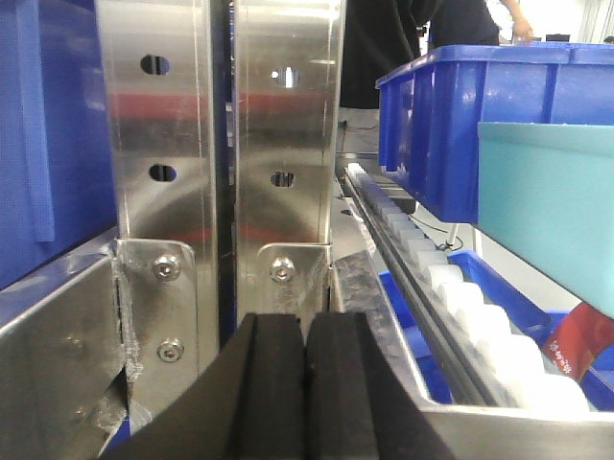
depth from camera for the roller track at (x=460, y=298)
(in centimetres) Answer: 32.1
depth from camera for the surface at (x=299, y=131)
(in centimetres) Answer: 22.7
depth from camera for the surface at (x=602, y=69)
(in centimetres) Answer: 42.9
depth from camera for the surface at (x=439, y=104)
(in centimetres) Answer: 47.4
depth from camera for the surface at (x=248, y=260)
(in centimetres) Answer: 25.5
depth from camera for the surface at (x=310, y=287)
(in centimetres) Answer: 25.5
